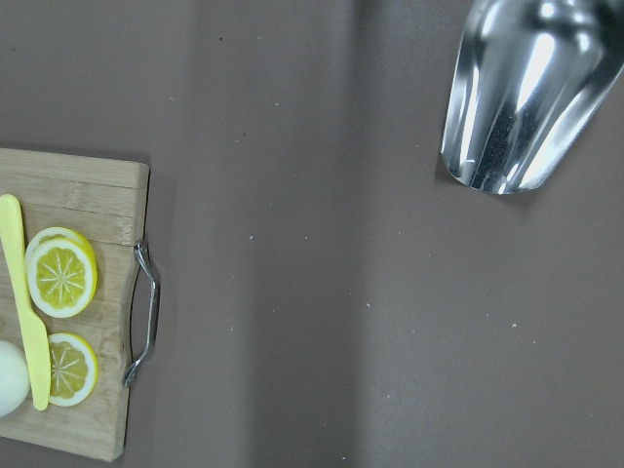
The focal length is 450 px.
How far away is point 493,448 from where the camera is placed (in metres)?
0.33

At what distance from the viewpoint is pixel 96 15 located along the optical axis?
36.5cm

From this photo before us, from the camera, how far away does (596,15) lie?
0.910 feet

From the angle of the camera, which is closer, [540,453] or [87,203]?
[540,453]

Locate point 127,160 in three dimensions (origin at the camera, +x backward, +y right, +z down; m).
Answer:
(-0.366, -0.151, -0.059)

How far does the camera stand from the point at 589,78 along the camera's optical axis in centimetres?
28.0

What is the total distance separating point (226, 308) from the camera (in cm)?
35.8

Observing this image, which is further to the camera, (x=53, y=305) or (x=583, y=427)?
(x=53, y=305)

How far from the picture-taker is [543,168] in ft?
0.97

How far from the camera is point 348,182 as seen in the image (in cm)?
33.8

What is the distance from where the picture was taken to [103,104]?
14.45 inches

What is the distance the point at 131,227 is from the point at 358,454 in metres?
0.25

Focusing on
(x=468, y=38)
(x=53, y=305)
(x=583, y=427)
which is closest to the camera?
(x=468, y=38)

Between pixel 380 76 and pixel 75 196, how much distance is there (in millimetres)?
254

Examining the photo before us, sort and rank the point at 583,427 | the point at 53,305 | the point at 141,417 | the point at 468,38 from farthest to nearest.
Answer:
the point at 141,417 → the point at 53,305 → the point at 583,427 → the point at 468,38

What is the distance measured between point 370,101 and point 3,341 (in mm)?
351

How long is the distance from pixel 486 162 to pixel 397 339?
143 millimetres

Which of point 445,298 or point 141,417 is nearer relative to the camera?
point 445,298

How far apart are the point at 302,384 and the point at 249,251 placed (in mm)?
112

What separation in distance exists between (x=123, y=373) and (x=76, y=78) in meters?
0.24

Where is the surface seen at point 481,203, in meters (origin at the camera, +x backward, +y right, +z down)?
(-0.324, 0.121, -0.021)

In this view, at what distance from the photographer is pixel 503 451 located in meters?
0.33

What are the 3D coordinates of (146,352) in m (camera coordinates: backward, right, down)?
(-0.362, -0.134, 0.096)
